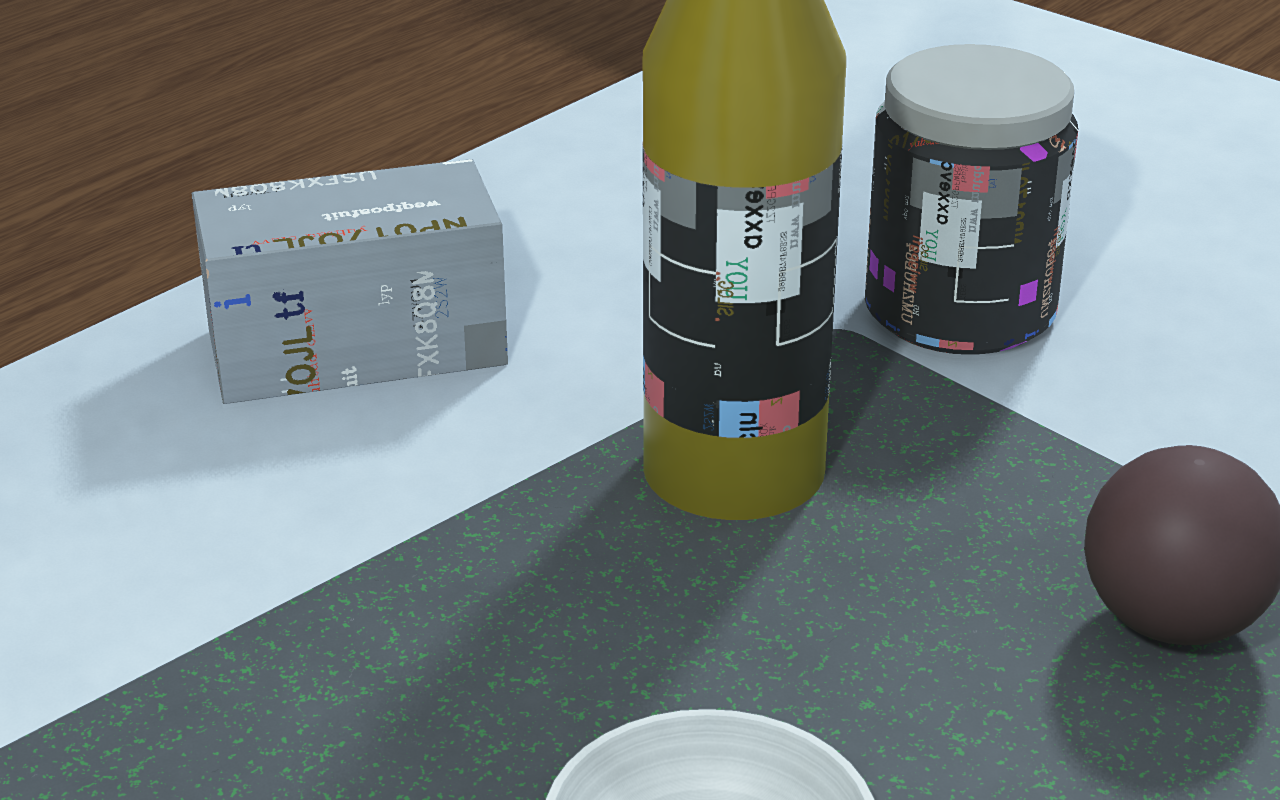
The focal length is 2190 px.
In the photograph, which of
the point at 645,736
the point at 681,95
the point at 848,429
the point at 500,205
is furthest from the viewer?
the point at 500,205

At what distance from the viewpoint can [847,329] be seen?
1.013 meters

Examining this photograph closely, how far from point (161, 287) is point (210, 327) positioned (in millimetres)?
1412

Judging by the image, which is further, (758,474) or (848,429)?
(848,429)

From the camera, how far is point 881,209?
979 mm

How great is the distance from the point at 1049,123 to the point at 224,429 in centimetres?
37.8

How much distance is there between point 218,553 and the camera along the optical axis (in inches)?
34.18

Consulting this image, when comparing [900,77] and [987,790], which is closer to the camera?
[987,790]

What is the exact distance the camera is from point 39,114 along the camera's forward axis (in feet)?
8.915

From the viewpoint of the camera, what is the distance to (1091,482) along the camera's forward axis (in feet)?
2.977

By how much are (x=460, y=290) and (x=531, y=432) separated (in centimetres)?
7.2

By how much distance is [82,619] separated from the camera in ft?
2.733

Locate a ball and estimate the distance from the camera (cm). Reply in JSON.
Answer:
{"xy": [1185, 545], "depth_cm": 77.3}

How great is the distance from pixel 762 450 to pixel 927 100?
0.603 ft

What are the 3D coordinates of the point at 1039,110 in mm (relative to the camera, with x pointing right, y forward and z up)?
(171, 936, 124)

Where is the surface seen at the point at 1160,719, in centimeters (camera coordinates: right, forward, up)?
(18.6, 78.2, -11.4)

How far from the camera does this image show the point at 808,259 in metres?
0.831

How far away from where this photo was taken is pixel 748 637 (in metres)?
0.822
